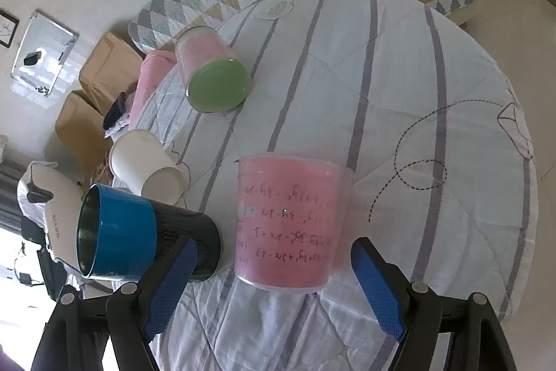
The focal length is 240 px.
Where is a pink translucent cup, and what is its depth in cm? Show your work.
Pixel: (288, 223)
Edges: (280, 291), (295, 155)
Size in the image = sqrt((295 - 280)^2 + (291 - 155)^2) = 137 px
Physical size ≈ 6.6 cm
Distance = focal length * physical size / size in the image = 240 * 6.6 / 137 = 11.6 cm
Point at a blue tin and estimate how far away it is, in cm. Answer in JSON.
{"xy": [139, 235], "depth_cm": 12.5}
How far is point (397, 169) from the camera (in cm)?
13.4
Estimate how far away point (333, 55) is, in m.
0.190
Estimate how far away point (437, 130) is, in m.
0.125
